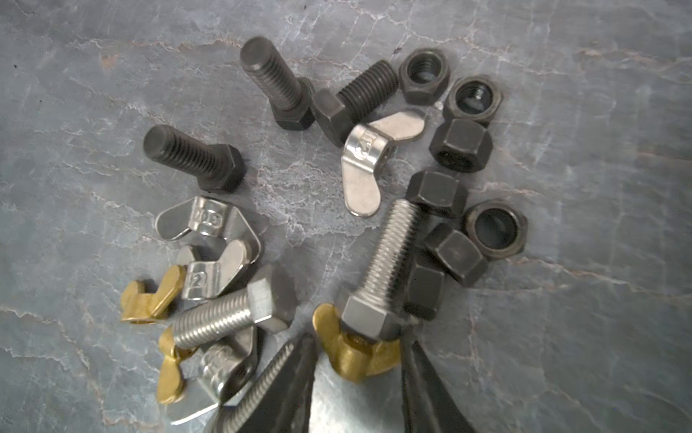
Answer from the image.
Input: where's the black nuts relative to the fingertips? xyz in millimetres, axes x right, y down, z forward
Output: [36, -36, -9]
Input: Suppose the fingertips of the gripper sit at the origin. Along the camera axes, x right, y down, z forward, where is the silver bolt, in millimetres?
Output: [15, -33, 1]
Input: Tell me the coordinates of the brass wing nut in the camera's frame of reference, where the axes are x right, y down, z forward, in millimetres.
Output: [2, 55, 93]
